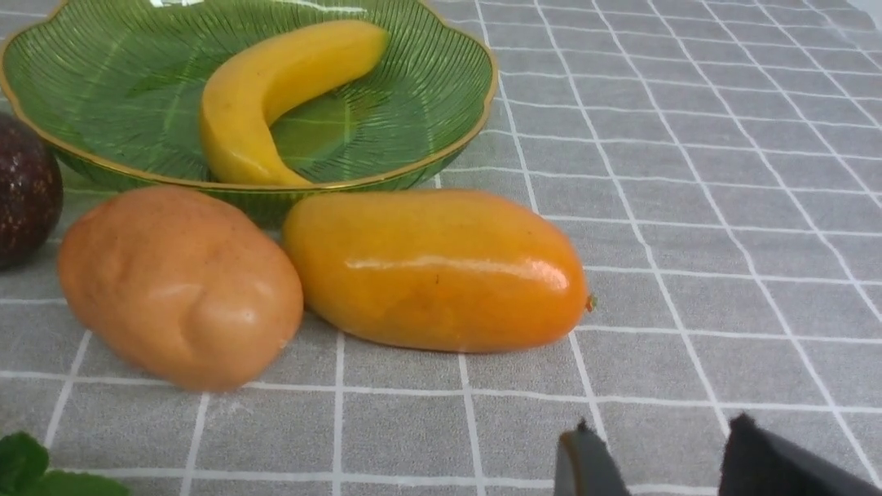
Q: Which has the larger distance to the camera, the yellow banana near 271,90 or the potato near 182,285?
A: The yellow banana
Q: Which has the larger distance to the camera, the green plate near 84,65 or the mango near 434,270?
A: The green plate
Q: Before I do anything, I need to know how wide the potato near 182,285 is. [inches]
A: 3.3 in
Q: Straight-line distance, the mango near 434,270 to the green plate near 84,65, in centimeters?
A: 26.5 cm
